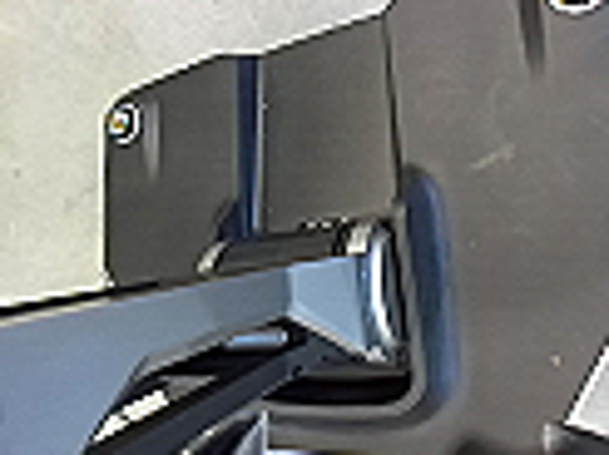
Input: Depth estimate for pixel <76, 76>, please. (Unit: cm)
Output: Approximately 105.2 cm
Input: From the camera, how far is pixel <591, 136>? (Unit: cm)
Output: Approximately 34.7 cm
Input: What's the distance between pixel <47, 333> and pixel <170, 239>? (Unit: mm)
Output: Approximately 417 mm
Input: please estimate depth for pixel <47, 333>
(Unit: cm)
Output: Approximately 15.6 cm
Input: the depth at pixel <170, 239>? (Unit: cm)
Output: Approximately 56.5 cm
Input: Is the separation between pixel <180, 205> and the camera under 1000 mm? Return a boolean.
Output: True
